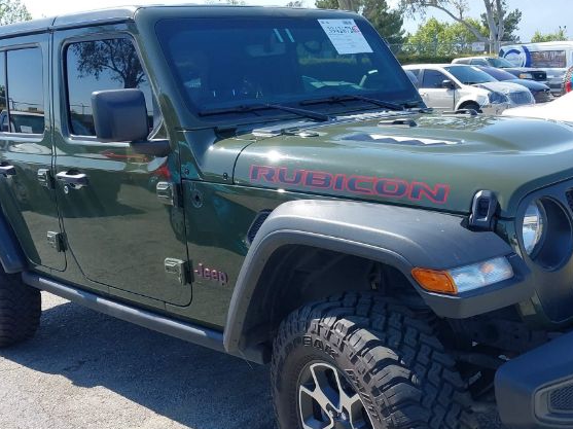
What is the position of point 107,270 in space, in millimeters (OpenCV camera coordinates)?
(-911, 285, 3823)

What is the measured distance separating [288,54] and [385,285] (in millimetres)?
1438

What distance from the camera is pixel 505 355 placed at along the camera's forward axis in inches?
103

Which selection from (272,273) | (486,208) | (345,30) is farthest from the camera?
(345,30)

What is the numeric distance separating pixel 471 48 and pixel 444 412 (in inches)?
1600

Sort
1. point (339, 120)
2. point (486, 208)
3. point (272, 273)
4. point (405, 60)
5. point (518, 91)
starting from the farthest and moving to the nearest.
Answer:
1. point (405, 60)
2. point (518, 91)
3. point (339, 120)
4. point (272, 273)
5. point (486, 208)

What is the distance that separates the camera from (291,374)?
2.73 m

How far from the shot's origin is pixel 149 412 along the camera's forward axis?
3907mm

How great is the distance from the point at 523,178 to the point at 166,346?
9.89 feet

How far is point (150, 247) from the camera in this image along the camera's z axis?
11.5 ft

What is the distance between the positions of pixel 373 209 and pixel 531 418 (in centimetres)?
84

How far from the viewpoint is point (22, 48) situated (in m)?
4.25

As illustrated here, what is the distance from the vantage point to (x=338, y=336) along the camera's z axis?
246 cm

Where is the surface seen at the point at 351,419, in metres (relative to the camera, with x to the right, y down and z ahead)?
(0.23, 0.72, 2.55)

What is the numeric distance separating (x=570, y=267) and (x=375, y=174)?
74 cm

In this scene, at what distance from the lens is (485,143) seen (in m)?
2.77

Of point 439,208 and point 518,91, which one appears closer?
point 439,208

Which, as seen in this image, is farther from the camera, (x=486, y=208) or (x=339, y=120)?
(x=339, y=120)

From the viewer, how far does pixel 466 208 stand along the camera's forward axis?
2360 mm

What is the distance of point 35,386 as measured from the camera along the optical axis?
14.2 ft

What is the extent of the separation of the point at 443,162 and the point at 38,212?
8.49 feet

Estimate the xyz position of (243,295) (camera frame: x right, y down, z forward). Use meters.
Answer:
(-0.16, 0.31, 2.82)

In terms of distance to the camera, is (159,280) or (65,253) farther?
(65,253)
